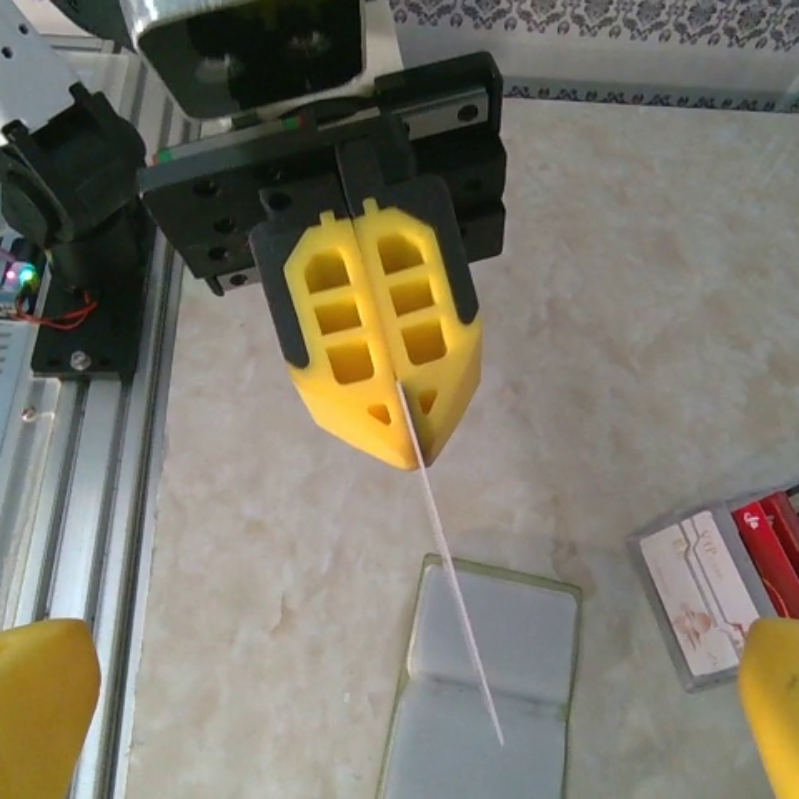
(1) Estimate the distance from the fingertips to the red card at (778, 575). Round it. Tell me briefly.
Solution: 37 cm in a straight line.
